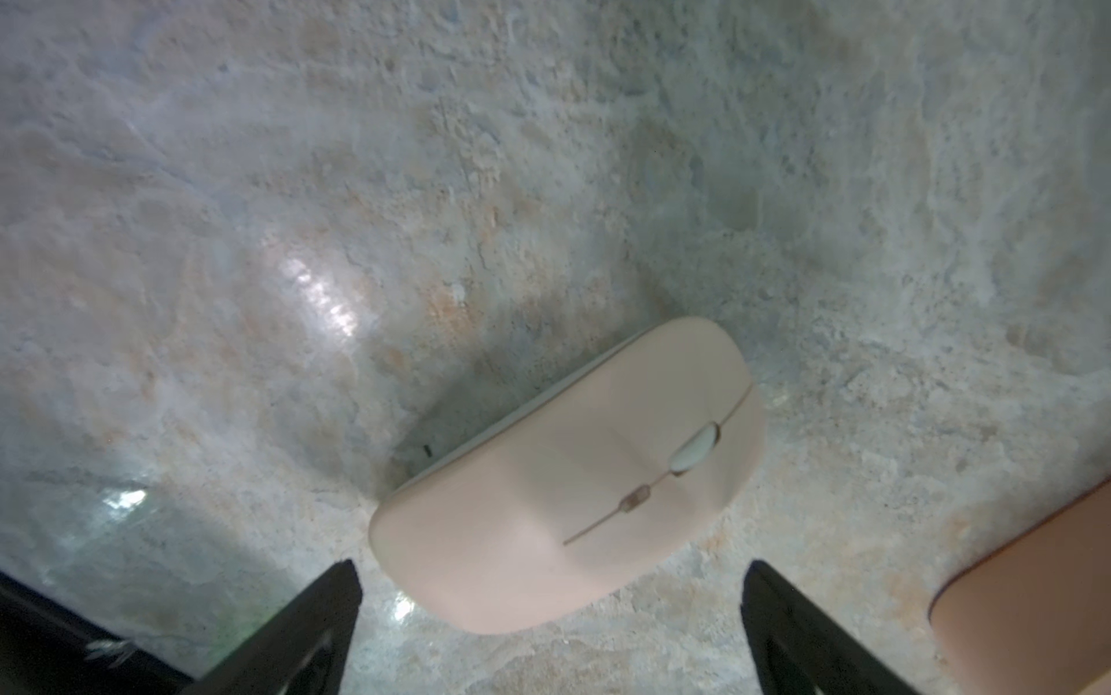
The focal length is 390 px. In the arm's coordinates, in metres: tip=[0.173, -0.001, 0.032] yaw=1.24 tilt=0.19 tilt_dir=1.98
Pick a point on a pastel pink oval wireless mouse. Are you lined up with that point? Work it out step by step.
Pastel pink oval wireless mouse: at (572, 482)
Going straight down, the gripper lands at: (546, 557)
Gap right in the picture ≈ 0.007 m
Gap up in the picture ≈ 0.020 m
Picture right, in the arm's axes = (cos(yaw), sin(yaw)) = (cos(1.24), sin(1.24)) = (0.325, 0.946)
Picture up, in the arm's axes = (-sin(yaw), cos(yaw)) = (-0.946, 0.325)
Move = gap right × picture right + gap up × picture up = 0.007 × (0.325, 0.946) + 0.020 × (-0.946, 0.325) = (-0.017, 0.013) m
New position = tip + move = (0.173, -0.001) + (-0.017, 0.013) = (0.156, 0.012) m
Distance to move = √((-0.017)² + 0.013²) = 0.021 m
Lined up (within 0.02 m)? 0.021 ≥ 0.02, so no
